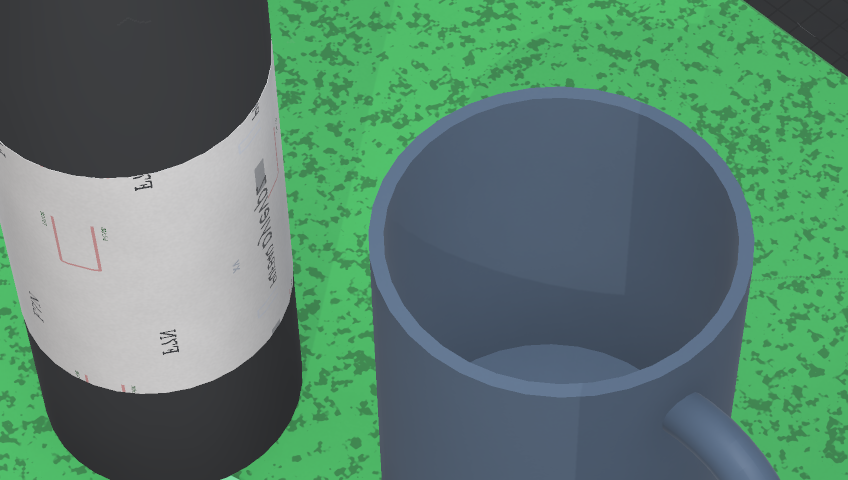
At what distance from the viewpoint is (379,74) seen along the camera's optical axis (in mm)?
670

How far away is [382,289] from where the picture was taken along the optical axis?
514 mm

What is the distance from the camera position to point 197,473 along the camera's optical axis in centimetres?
59.3

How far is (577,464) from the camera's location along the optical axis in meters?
0.519

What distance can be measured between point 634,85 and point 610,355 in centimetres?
8.6

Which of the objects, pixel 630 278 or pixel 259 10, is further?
pixel 630 278

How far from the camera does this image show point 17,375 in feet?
2.028

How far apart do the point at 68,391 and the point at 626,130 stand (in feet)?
0.442

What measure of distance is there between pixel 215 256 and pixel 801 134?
0.185 metres

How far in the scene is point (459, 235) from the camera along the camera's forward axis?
1.868 ft

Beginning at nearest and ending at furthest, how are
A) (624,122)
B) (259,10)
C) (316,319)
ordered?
1. (259,10)
2. (624,122)
3. (316,319)

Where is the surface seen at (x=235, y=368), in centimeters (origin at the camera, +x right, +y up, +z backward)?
(-4.0, -2.7, -56.8)

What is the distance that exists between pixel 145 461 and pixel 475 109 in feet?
0.376

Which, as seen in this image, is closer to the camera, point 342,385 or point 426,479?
point 426,479

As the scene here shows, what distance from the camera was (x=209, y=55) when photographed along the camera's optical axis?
0.490 m

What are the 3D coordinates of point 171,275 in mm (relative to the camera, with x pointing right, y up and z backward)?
(-51, -7, -532)

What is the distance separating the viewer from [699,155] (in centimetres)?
53.3

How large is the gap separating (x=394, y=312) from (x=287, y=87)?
0.168m

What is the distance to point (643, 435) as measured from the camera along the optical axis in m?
0.516

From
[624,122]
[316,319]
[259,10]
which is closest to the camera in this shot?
[259,10]

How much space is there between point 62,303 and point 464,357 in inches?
4.16

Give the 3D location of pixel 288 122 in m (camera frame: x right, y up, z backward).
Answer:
(-0.034, 0.029, -0.662)

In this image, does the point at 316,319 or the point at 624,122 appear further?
the point at 316,319
